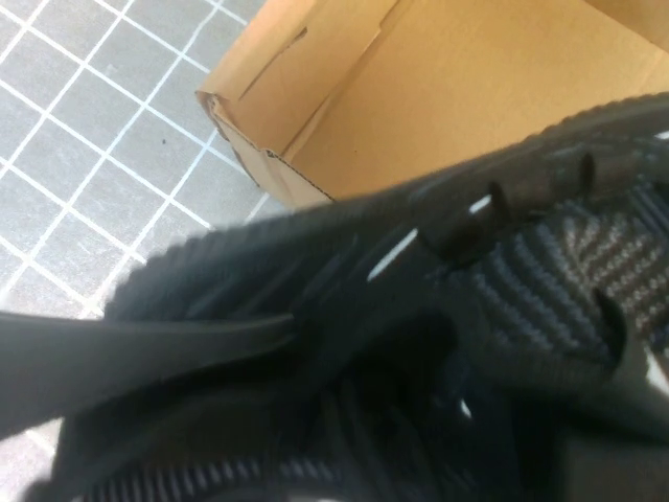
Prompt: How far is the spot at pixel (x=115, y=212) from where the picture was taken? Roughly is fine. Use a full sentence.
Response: Relative to the camera, the spot at pixel (x=115, y=212) sits at a depth of 38 cm.

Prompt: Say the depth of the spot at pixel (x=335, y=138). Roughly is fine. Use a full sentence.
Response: The estimated depth of the spot at pixel (x=335, y=138) from the camera is 38 cm.

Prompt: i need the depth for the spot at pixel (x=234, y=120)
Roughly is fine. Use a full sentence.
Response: From where the picture was taken, the spot at pixel (x=234, y=120) is about 28 cm away.

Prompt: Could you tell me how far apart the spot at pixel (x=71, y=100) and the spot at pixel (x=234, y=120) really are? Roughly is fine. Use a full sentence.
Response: The actual distance between the spot at pixel (x=71, y=100) and the spot at pixel (x=234, y=120) is close to 17 cm.

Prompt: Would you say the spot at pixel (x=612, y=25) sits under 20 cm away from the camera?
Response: nope

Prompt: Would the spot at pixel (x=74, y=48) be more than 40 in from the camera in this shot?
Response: nope

